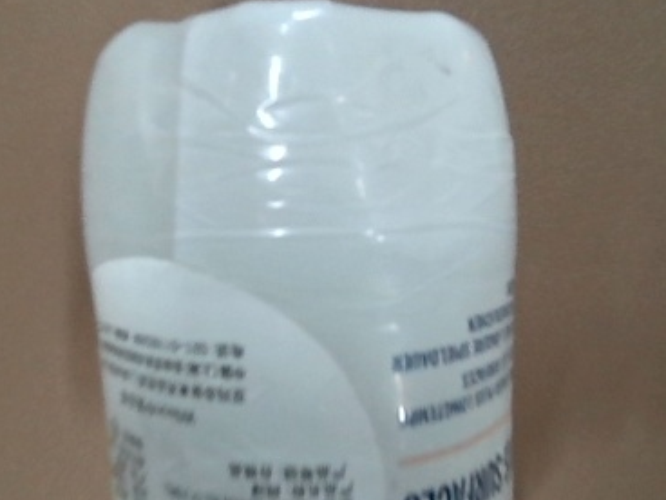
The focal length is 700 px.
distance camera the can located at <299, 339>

approximately 96 mm

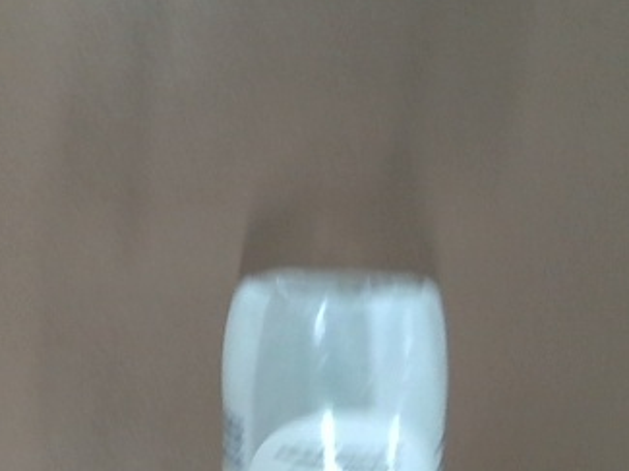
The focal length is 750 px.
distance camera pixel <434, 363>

approximately 246 mm

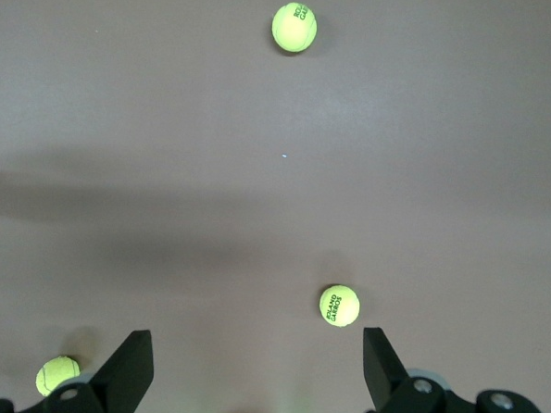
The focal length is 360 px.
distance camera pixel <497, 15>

approximately 569 mm

